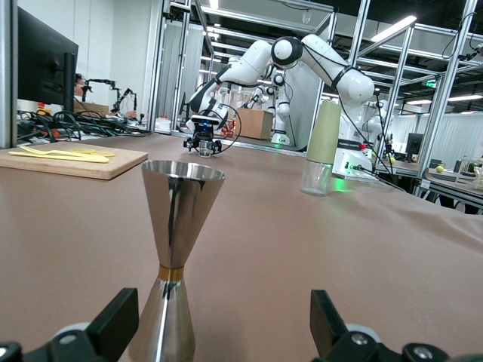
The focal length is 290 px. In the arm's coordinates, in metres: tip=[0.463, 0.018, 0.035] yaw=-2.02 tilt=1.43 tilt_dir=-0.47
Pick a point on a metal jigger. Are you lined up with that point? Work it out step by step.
Metal jigger: at (182, 190)
Spot straight below the gripper: below the image
Gap right in the image ≈ -0.030 m
Gap up in the image ≈ 0.000 m
Image right, in the arm's axes = (cos(yaw), sin(yaw)) = (cos(-2.02), sin(-2.02)) = (-0.434, -0.901)
Image up, in the arm's axes = (-sin(yaw), cos(yaw)) = (0.901, -0.434)
Move = gap right · image right + gap up · image up = -0.030 · (-0.434, -0.901) + 0.000 · (0.901, -0.434) = (0.013, 0.027) m
Target = tip + move = (0.463, 0.018) + (0.013, 0.027) = (0.476, 0.045) m
Distance to move = √(0.013² + 0.027²) = 0.030 m
Lined up (within 0.02 m)? 0.030 ≥ 0.02, so no
